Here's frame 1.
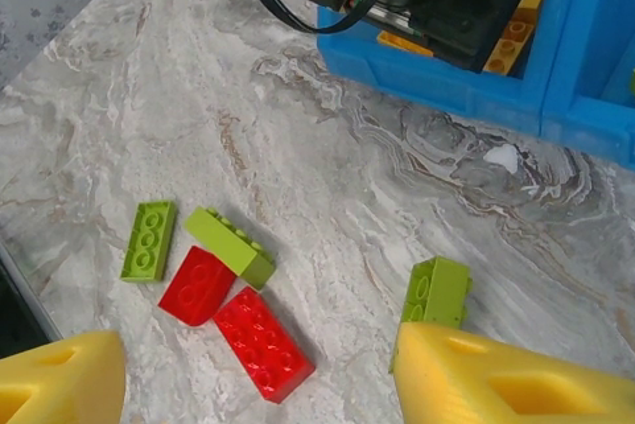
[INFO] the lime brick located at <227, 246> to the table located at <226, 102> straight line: 6.2 inches
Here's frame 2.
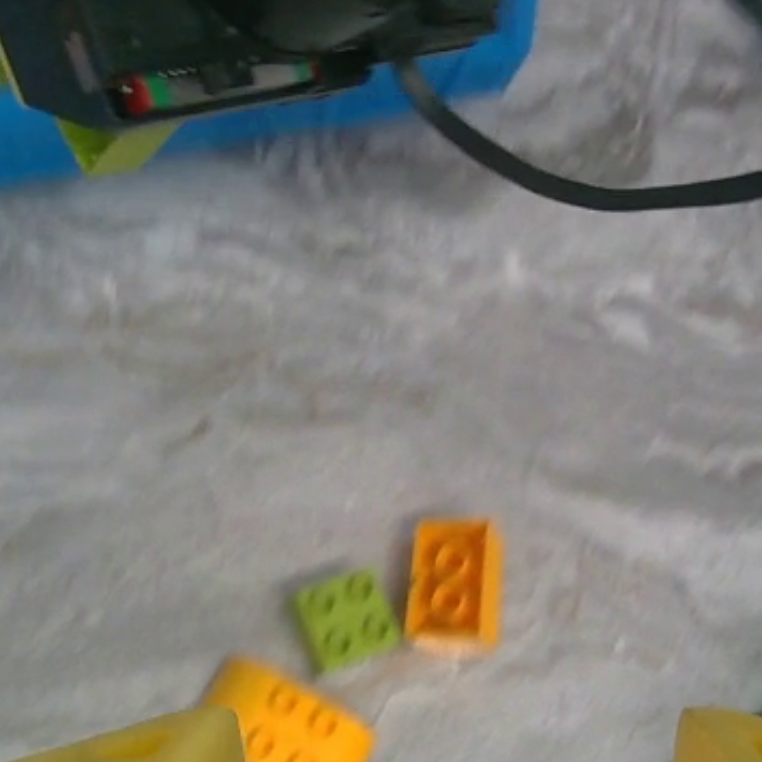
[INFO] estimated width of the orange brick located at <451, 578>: 1.5 inches
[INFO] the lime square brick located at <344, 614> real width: 1.3 inches
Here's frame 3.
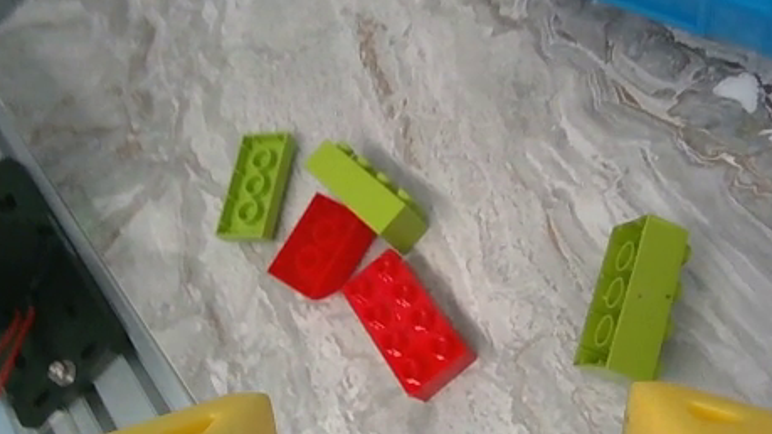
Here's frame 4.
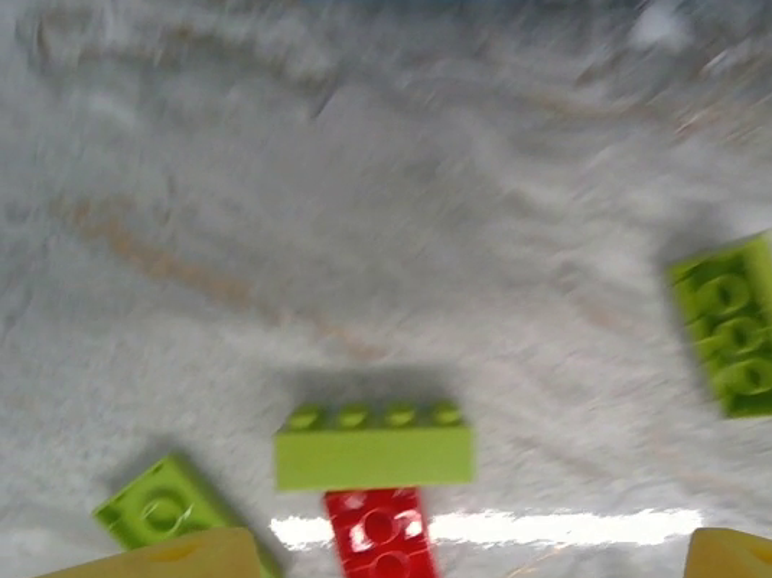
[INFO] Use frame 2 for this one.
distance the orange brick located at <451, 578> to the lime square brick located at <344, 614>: 1.8 inches
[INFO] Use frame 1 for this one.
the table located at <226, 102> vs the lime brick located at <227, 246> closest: the lime brick
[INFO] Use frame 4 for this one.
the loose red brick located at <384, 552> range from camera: 7.6 inches
